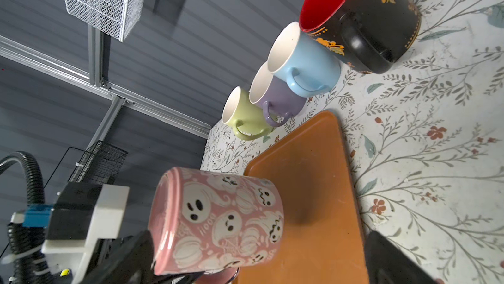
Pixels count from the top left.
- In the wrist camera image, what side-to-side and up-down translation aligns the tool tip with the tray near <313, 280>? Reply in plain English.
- Translate 7 centimeters right and 19 centimeters down.
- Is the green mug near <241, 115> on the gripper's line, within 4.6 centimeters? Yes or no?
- No.
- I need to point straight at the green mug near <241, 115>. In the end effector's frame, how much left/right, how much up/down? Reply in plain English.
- It's 3 centimeters left and 10 centimeters down in the gripper's frame.
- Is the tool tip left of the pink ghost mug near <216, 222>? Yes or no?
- No.
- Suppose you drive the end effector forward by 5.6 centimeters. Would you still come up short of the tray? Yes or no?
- Yes.
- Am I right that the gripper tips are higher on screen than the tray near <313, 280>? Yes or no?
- Yes.
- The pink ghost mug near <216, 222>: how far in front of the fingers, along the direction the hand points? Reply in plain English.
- About 7 centimeters.
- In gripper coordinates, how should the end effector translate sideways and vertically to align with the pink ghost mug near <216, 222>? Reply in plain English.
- You'd move 4 centimeters left and 7 centimeters down.
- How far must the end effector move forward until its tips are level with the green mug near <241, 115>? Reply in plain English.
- 33 centimeters forward.
